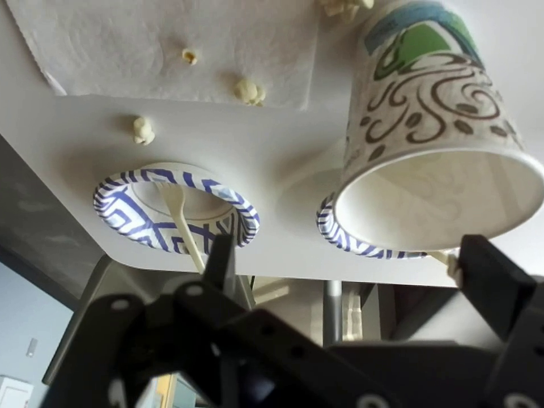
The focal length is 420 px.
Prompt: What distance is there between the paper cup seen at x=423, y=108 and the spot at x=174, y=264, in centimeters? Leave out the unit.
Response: 44.7

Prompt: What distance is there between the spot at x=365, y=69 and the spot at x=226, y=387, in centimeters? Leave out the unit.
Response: 16.7

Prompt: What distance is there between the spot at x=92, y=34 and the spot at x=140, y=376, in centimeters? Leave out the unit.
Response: 22.2

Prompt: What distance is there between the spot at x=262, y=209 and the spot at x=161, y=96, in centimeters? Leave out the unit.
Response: 16.5

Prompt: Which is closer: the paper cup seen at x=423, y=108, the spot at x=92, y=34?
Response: paper cup seen at x=423, y=108

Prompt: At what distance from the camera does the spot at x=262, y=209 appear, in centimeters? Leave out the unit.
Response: 41.8

